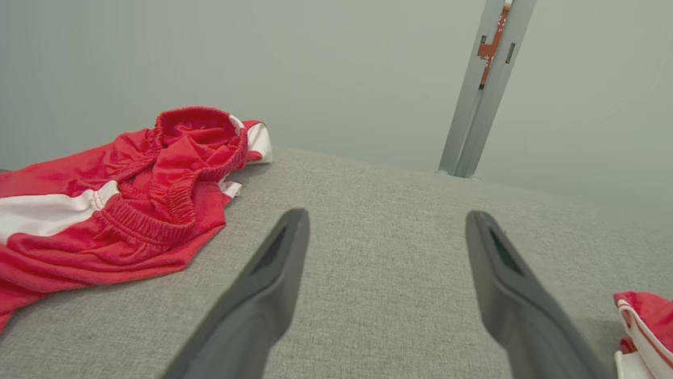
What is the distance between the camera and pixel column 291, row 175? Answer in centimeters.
~40.5 centimeters.
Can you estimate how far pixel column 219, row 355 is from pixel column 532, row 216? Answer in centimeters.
~39.3 centimeters.
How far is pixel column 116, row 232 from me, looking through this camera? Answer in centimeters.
~26.1 centimeters.
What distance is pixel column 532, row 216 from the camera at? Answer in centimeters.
~39.2 centimeters.
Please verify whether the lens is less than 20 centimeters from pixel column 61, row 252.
No.
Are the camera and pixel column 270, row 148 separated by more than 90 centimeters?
No.
